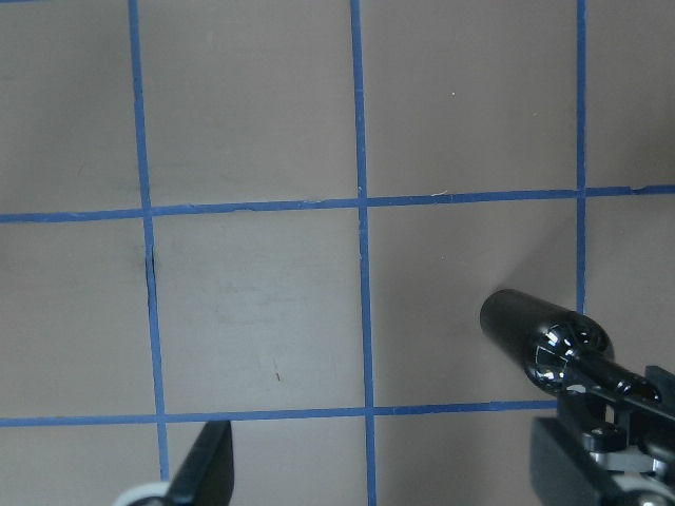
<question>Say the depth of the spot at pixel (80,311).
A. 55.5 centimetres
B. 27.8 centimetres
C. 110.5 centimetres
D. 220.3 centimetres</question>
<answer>A</answer>
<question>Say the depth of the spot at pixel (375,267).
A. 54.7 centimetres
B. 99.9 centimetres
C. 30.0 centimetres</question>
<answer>A</answer>
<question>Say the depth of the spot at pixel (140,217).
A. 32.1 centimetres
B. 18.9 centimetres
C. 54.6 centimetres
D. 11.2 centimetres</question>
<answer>C</answer>
